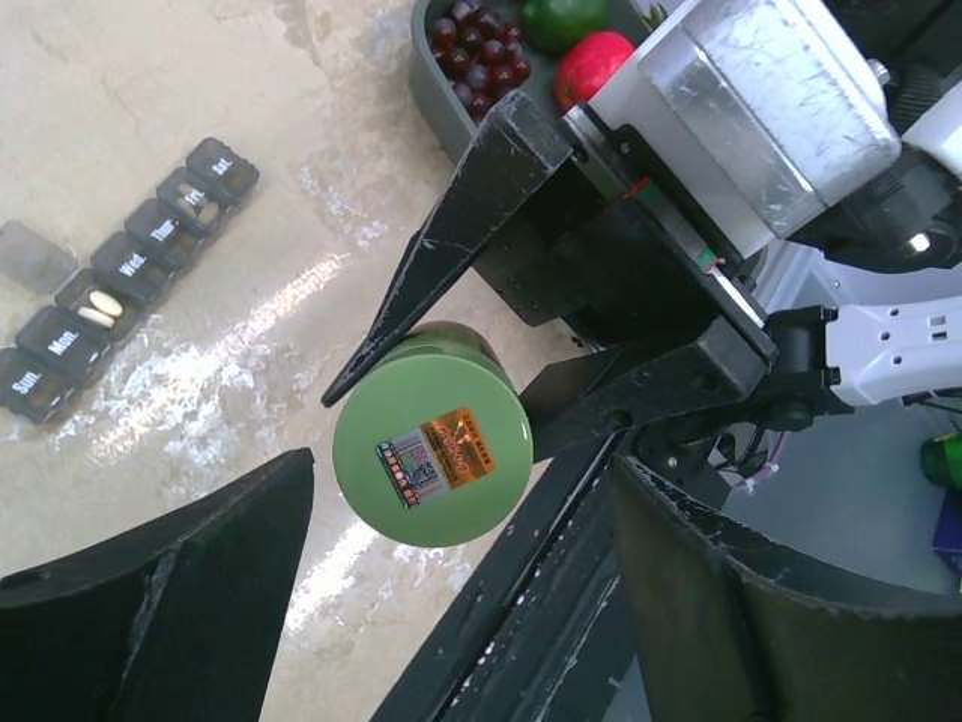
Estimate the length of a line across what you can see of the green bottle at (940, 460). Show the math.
Real size ≈ 6.1 cm
Endpoints: (940, 436), (940, 486)
Size in the image = 486 - 436 = 50 px
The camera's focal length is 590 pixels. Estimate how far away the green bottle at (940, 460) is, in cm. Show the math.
Depth = focal length * real size / size in the image = 590 * 6.1 / 50 = 72.0 cm
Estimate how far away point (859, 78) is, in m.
0.094
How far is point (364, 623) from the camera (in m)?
0.381
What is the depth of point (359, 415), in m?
0.142
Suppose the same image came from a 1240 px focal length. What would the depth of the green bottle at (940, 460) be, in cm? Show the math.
Depth = focal length * real size / size in the image = 1240 * 6.1 / 50 = 151.3 cm
